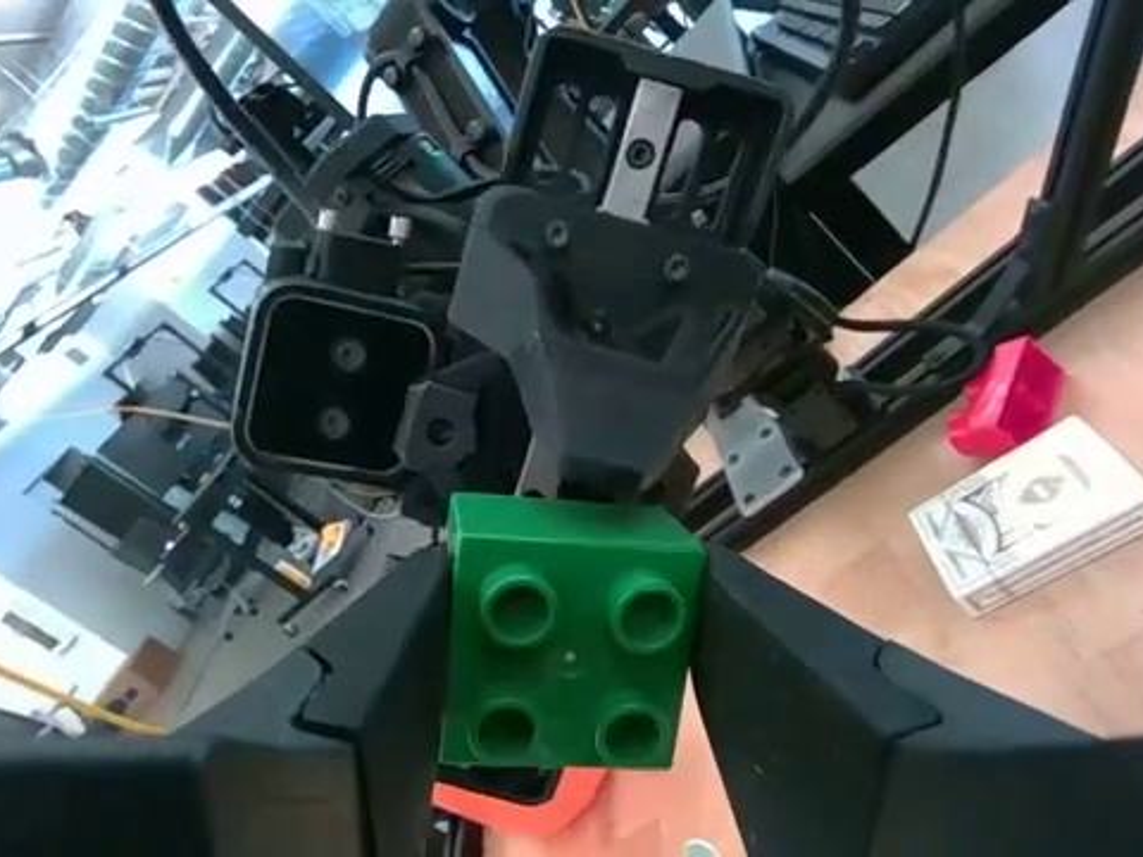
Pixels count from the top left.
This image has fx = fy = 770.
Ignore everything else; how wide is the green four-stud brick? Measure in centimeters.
Roughly 2.9 centimetres.
